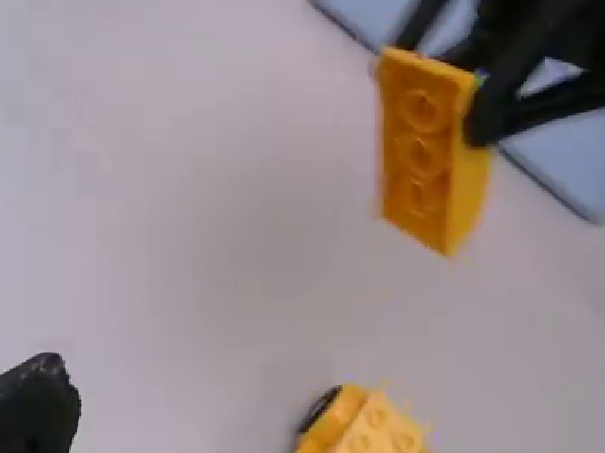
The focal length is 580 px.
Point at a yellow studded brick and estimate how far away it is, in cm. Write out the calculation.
Location: (424, 152)
Endpoints: (431, 59), (438, 252)
Size in pixels = √((438 − 431)² + (252 − 59)²) = 193 px
Real size ≈ 6.3 cm
Distance from the camera = focal length × real size ÷ size in pixels = 580 × 6.3 ÷ 193 = 18.9 cm
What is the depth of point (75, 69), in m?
0.371
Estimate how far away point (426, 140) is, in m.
0.174
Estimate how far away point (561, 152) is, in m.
0.591
